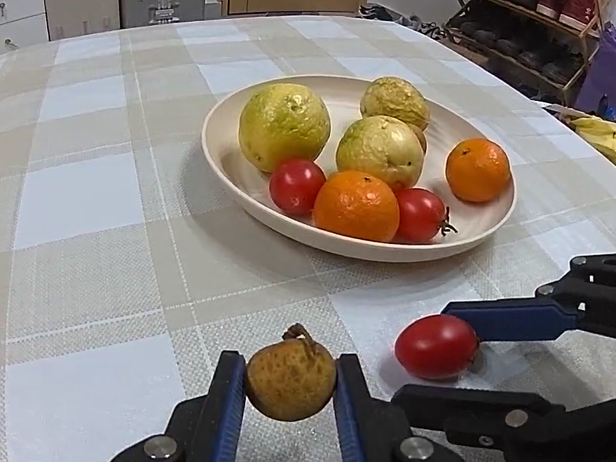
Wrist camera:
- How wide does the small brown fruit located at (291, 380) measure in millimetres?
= 24
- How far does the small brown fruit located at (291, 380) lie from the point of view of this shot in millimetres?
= 101
